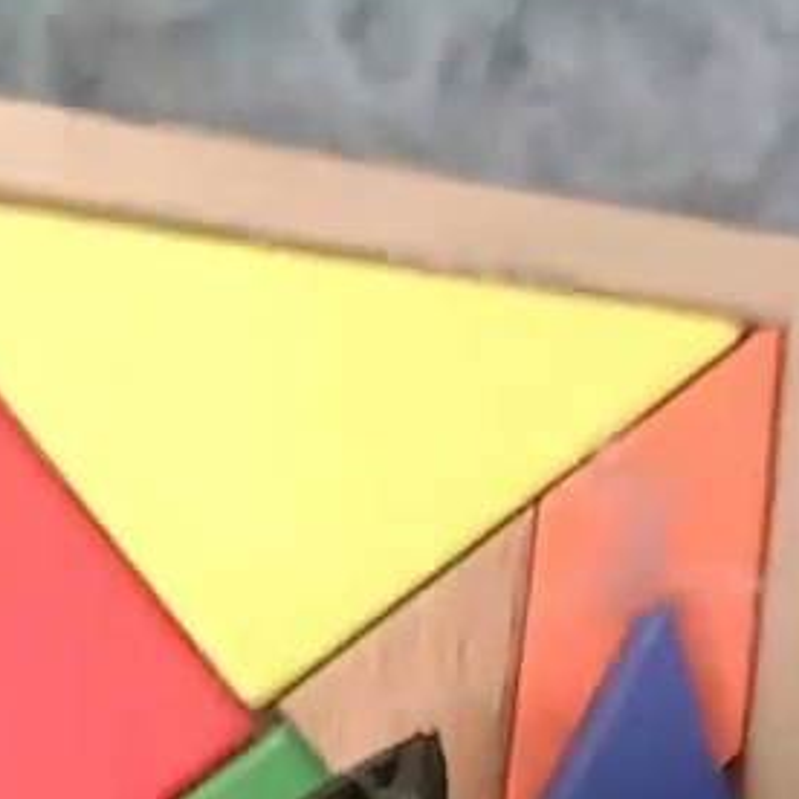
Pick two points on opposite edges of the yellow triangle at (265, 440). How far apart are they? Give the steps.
True size ~ 4.9 cm
Endpoints: (228, 683), (295, 251)
Apparent size = sqrt((295 - 228)**2 + (683 - 251)**2) = 437 px
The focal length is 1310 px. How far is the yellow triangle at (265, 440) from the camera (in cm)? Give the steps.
Depth = focal length * true size / apparent size = 1310 * 4.9 / 437 = 14.7 cm
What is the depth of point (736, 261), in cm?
15.5
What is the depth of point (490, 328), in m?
0.151
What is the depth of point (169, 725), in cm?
14.2
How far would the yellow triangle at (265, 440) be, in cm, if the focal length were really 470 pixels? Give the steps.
Depth = focal length * true size / apparent size = 470 * 4.9 / 437 = 5.3 cm
